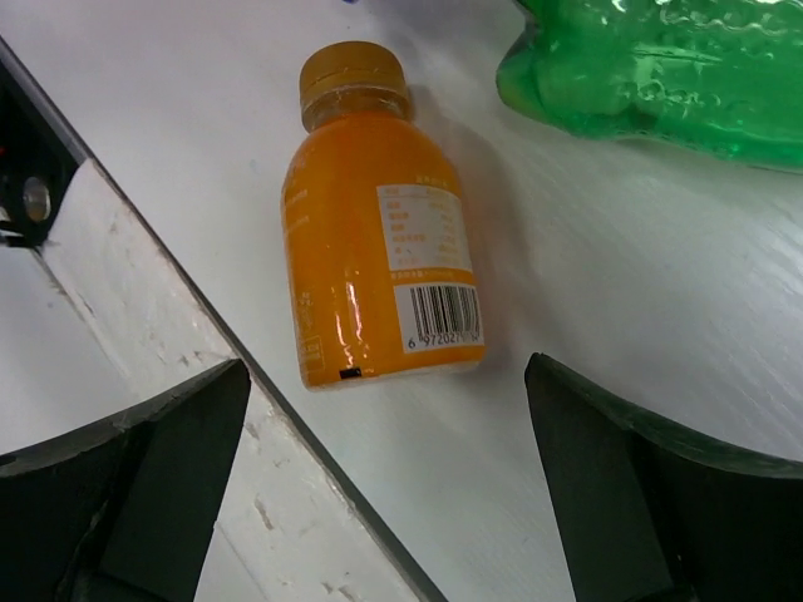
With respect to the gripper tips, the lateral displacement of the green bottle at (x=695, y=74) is 2.9 inches to the right.
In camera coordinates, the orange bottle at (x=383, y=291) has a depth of 5.6 inches.
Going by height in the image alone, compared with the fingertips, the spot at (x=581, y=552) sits lower.
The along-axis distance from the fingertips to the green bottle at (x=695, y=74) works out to 1.4 inches.
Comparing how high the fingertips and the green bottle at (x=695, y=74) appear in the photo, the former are lower.
